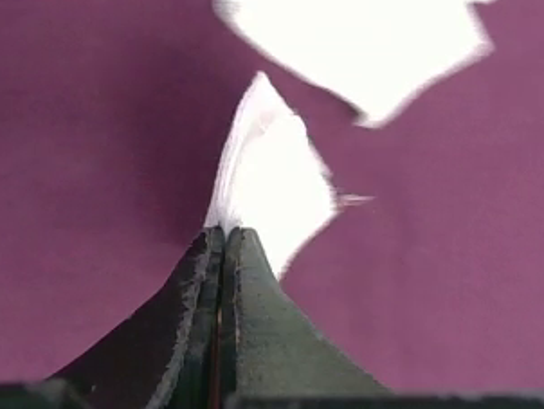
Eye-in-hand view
Q1. Estimate the distance from the camera to point (465, 370). [inches]
A1. 11.2 inches

Q2. How far is point (373, 175) from me, looking through this camera (inches)?
A2. 8.7 inches

Q3. Which is the more distant of point (13, 114) and point (406, 316)?
A3. point (406, 316)

Q4. Would point (213, 132) be more than 4 inches from the camera in this shot? Write 1 for yes and 0 for no.
A4. 1

